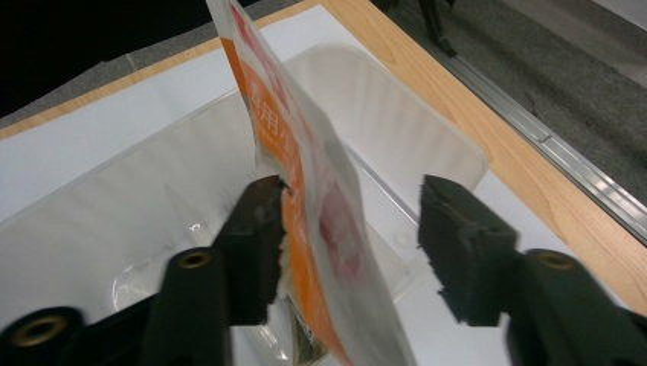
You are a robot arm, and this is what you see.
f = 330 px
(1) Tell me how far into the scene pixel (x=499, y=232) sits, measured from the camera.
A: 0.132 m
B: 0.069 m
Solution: B
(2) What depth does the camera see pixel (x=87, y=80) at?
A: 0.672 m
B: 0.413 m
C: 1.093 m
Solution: C
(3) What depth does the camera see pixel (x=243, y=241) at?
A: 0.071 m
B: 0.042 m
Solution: A
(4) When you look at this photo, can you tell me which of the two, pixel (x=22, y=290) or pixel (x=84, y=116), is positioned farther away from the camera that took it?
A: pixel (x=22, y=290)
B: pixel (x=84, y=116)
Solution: B
